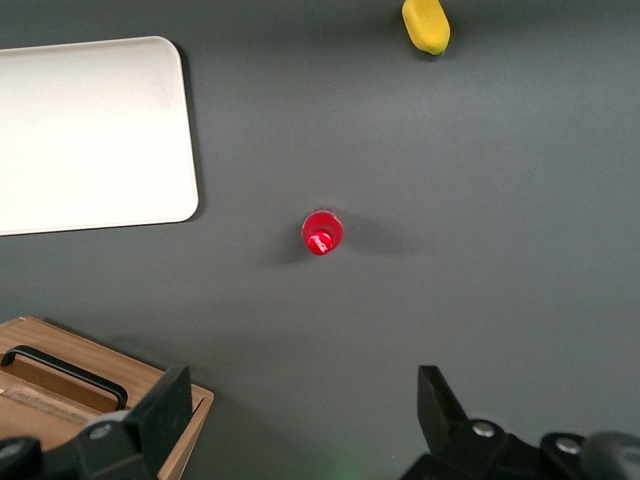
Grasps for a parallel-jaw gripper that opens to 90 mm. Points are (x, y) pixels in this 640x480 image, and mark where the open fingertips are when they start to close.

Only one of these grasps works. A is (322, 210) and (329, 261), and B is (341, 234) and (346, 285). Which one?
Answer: A

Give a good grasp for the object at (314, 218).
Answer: [[294, 232], [347, 236]]

